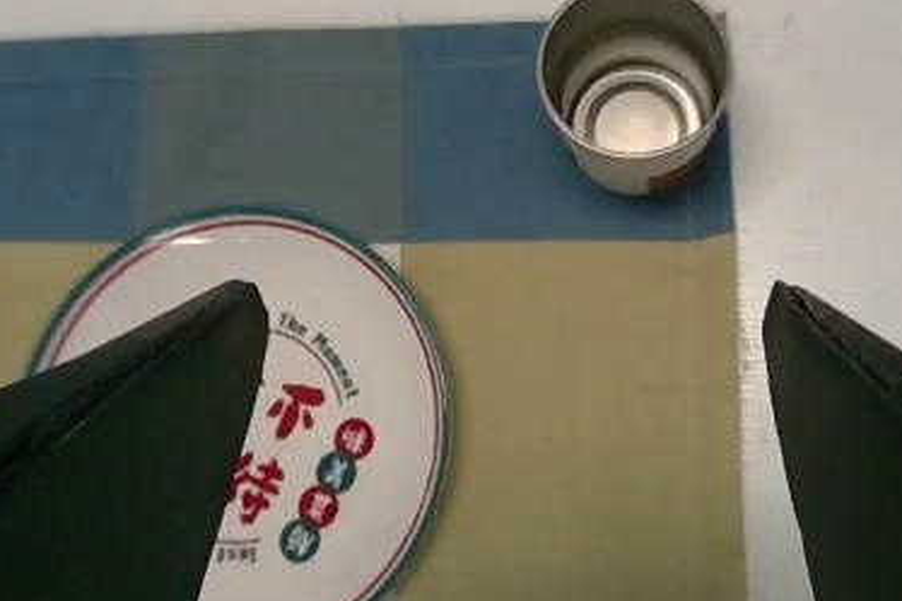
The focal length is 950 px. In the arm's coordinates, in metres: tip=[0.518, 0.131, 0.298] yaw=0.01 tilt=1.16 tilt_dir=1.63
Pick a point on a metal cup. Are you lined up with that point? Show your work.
Metal cup: pixel (635, 51)
Going straight down, the gripper lands at: (605, 408)
Gap right in the image ≈ 0.017 m
Gap up in the image ≈ 0.162 m
Image right, in the arm's axes = (cos(yaw), sin(yaw)) = (cos(0.01), sin(0.01)) = (1.000, 0.010)
Image up, in the arm's axes = (-sin(yaw), cos(yaw)) = (-0.010, 1.000)
Move = gap right × image right + gap up × image up = 0.017 × (1.000, 0.010) + 0.162 × (-0.010, 1.000) = (0.015, 0.162) m
Target = tip + move = (0.518, 0.131) + (0.015, 0.162) = (0.533, 0.293) m
Length of the move = √(0.015² + 0.162²) = 0.163 m
Lined up (within 0.02 m)? 0.163 ≥ 0.02, so no
